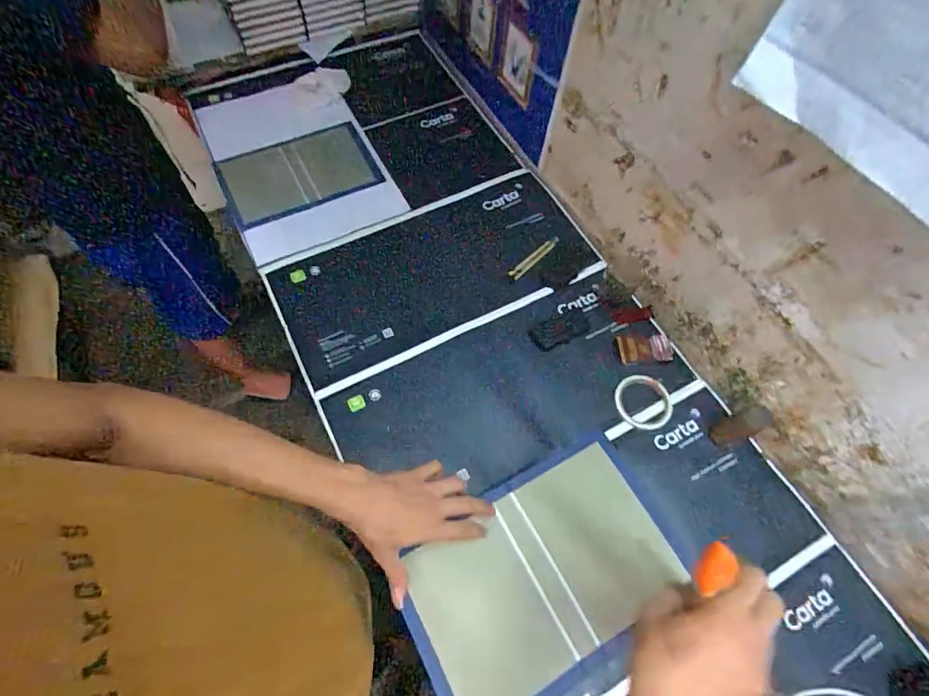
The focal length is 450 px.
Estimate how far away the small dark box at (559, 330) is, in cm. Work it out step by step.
Edge pixels: (531, 340), (588, 318)
Actual size ≈ 11.4 cm
Apparent size = sqrt((588 - 531)^2 + (340 - 318)^2) = 61 px
Depth = focal length * actual size / apparent size = 450 * 11.4 / 61 = 84.1 cm
